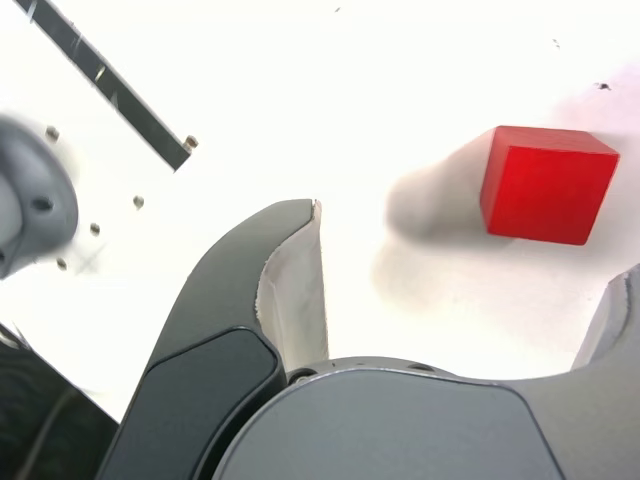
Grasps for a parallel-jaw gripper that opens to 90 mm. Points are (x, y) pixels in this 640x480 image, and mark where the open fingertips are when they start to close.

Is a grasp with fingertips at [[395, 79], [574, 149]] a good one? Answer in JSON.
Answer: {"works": false, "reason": "finger_hits_object"}

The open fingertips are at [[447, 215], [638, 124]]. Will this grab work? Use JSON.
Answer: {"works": true}

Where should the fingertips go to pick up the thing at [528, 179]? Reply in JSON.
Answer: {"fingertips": [[438, 169], [633, 179]]}

